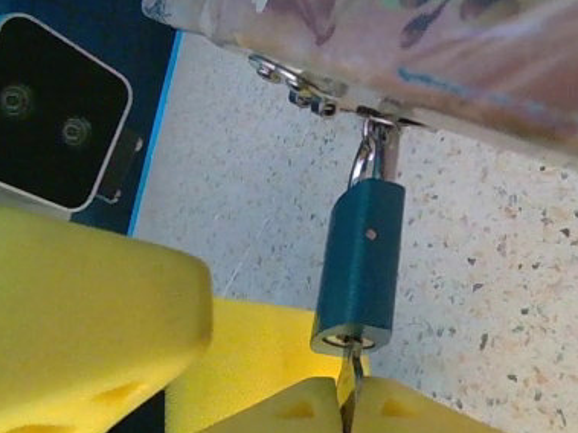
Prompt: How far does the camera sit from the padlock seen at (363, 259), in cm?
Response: 9.1 cm, roughly.

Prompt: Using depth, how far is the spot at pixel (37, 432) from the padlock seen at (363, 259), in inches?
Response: Around 2.0 in.

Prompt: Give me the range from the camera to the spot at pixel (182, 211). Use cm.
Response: Maybe 43.0 cm.

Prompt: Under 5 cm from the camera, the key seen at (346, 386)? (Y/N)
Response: N

